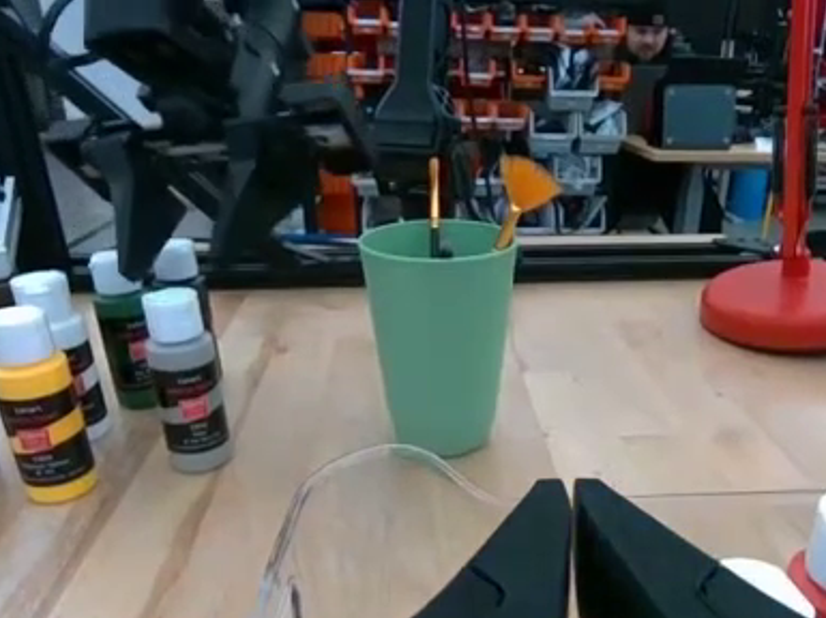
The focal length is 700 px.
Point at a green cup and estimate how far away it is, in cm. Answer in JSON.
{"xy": [440, 299], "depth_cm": 35.0}
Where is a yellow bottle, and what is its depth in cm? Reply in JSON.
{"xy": [31, 372], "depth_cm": 33.3}
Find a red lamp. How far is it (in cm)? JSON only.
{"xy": [788, 305], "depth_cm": 54.9}
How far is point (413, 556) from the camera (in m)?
0.329
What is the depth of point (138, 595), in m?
0.303
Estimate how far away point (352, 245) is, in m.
0.757
